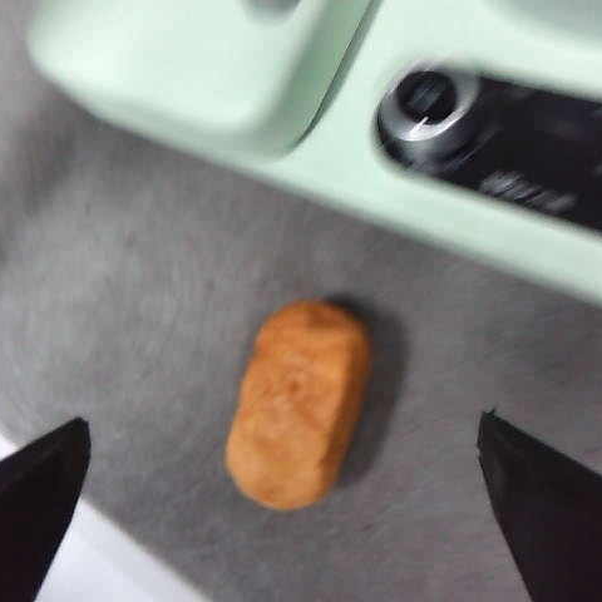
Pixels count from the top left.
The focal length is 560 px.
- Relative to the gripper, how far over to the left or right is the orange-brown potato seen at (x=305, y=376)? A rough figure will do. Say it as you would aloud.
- eight millimetres to the right
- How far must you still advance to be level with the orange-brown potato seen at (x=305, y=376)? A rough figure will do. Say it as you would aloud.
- one hundred four millimetres
